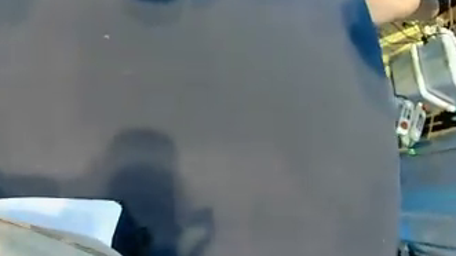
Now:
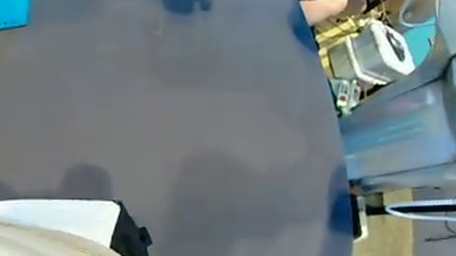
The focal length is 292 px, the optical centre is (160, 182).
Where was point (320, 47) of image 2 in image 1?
[382, 54]
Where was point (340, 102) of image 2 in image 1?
[401, 129]
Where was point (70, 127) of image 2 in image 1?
out of view
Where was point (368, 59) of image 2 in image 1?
[436, 77]
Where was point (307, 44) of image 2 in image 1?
[373, 59]
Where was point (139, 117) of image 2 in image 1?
[53, 190]
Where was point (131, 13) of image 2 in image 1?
[72, 5]
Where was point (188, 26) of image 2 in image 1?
[163, 22]
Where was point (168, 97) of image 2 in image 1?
[105, 154]
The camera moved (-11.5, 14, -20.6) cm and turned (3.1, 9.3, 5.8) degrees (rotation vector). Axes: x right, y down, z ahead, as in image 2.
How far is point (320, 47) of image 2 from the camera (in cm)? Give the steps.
In image 1: (382, 54)
Lens distortion: too large to triangulate
Depth by eye ≈ 160.0 cm
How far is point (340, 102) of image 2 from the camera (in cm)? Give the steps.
In image 1: (401, 129)
Lens distortion: too large to triangulate
Depth by eye ≈ 109.1 cm
